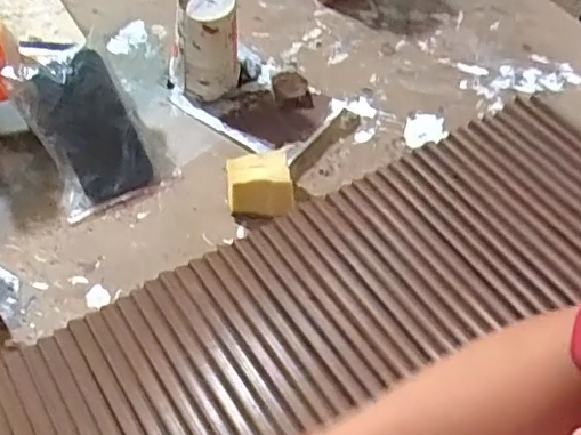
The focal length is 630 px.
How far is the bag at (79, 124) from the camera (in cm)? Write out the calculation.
Endpoints: (22, 54), (95, 212)
Physical size ≈ 18.9 cm
Apparent size = sqrt((95 - 22)^2 + (212 - 54)^2) = 174 px
Distance from the camera = focal length * physical size / apparent size = 630 * 18.9 / 174 = 68.4 cm
